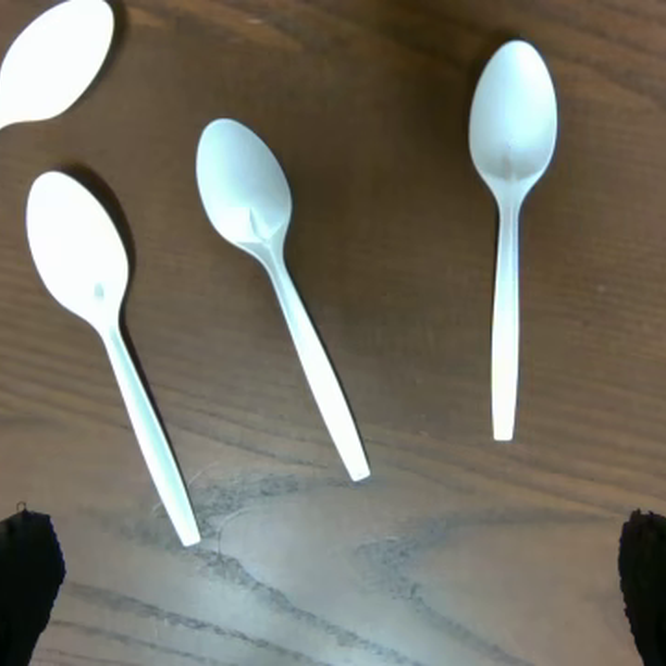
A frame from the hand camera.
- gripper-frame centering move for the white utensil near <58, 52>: 11.7 centimeters to the left / 6.8 centimeters up
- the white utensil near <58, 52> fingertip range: 25.0 centimeters
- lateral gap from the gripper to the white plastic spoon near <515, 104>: 7.7 centimeters to the right
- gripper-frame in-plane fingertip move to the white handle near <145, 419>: 8.1 centimeters to the left / 7.6 centimeters down
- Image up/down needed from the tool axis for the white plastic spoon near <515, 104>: up
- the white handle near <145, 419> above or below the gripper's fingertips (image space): above
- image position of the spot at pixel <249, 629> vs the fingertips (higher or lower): lower
